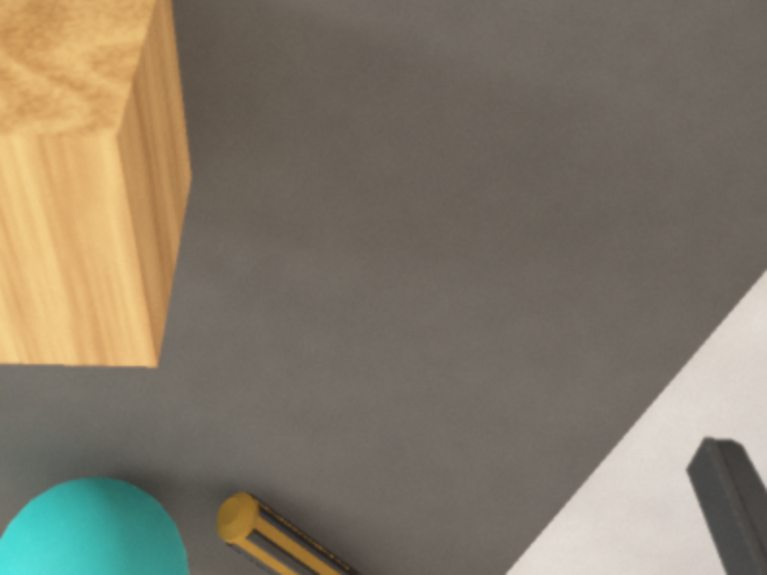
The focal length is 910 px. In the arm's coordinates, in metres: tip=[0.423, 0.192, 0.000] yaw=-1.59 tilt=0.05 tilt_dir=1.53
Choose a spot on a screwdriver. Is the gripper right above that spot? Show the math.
Screwdriver: at (310, 568)
Where the gripper would land: (333, 136)
Offset right in the image ≈ 0.001 m
Offset up in the image ≈ -0.161 m
Image right, in the arm's axes = (cos(yaw), sin(yaw)) = (cos(-1.59), sin(-1.59)) = (-0.019, -1.000)
Image up, in the arm's axes = (-sin(yaw), cos(yaw)) = (1.000, -0.019)
Move = offset right × image right + offset up × image up = 0.001 × (-0.019, -1.000) + (-0.161) × (1.000, -0.019) = (-0.161, 0.002) m
Goal = tip + move = (0.423, 0.192) + (-0.161, 0.002) = (0.262, 0.194) m
Length of the move = √((-0.161)² + 0.002²) = 0.161 m
Lined up (within 0.02 m)? 0.161 ≥ 0.02, so no
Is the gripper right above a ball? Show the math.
Ball: at (88, 570)
Where the gripper would land: (333, 136)
Offset right in the image ≈ -0.058 m
Offset up in the image ≈ -0.116 m
Image right, in the arm's axes = (cos(yaw), sin(yaw)) = (cos(-1.59), sin(-1.59)) = (-0.019, -1.000)
Image up, in the arm's axes = (-sin(yaw), cos(yaw)) = (1.000, -0.019)
Move = offset right × image right + offset up × image up = -0.058 × (-0.019, -1.000) + (-0.116) × (1.000, -0.019) = (-0.115, 0.060) m
Goal = tip + move = (0.423, 0.192) + (-0.115, 0.060) = (0.308, 0.252) m
Length of the move = √((-0.115)² + 0.060²) = 0.130 m
Lined up (within 0.02 m)? 0.130 ≥ 0.02, so no
